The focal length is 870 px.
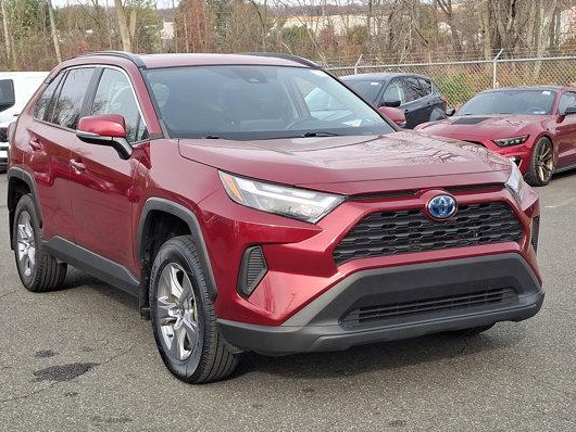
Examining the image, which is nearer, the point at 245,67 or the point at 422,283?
the point at 422,283

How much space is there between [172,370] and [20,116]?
3.23m

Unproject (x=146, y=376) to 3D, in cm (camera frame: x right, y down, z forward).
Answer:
(-75, 84, 458)

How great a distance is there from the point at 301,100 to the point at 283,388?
1943 mm

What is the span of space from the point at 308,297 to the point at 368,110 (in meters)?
2.13

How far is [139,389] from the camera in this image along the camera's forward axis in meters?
4.38

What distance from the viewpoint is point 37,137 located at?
6239 millimetres

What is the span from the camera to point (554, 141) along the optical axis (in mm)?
12648

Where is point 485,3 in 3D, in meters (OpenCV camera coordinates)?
(6.49, -6.98, 28.99)

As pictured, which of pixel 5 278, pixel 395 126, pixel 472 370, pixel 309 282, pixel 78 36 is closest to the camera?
pixel 309 282

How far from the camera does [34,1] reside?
63796 mm

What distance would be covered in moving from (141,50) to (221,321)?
49.3 metres

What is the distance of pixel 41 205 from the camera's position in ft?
20.3

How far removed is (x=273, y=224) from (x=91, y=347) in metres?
1.85

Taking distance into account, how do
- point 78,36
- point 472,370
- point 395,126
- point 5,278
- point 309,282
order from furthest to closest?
point 78,36
point 5,278
point 395,126
point 472,370
point 309,282

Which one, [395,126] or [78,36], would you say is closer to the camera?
[395,126]

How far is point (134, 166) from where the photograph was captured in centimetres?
478

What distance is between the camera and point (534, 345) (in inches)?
195

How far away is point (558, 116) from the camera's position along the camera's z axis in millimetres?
12884

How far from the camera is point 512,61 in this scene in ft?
62.2

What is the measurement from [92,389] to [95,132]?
1378mm

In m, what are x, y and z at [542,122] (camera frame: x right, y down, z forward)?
(3.64, -1.34, 12.56)

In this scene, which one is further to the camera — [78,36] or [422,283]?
[78,36]
